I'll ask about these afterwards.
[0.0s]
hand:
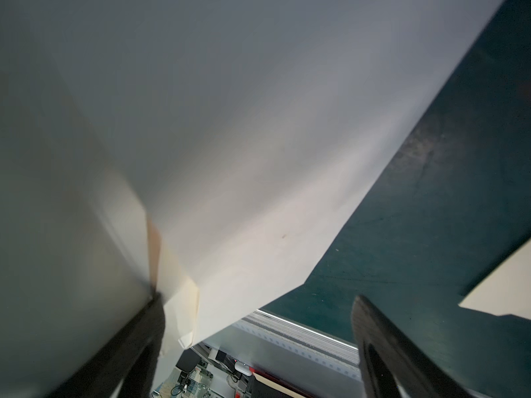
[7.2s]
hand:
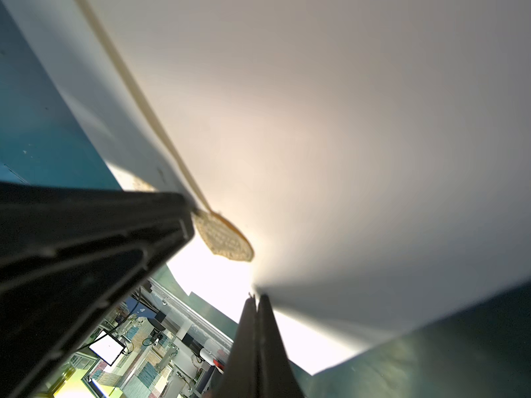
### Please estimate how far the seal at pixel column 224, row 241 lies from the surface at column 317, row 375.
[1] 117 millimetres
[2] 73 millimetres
1

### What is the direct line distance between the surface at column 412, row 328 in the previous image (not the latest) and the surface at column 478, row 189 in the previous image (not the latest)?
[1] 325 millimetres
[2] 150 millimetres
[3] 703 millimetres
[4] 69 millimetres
2

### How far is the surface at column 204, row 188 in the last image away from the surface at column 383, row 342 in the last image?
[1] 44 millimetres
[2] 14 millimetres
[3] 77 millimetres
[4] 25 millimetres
3

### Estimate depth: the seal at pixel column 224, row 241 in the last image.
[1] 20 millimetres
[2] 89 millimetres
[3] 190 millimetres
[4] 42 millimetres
2

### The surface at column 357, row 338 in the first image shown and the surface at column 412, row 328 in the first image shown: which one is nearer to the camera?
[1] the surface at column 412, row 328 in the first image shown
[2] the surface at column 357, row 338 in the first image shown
2

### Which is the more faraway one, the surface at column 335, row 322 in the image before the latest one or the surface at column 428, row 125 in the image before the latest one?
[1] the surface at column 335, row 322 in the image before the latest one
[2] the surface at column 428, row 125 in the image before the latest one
1

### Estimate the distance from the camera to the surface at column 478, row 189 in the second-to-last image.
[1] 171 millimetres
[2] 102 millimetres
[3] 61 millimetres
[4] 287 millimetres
2

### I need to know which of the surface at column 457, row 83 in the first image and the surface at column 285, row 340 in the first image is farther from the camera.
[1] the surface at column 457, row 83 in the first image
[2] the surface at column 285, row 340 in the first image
2

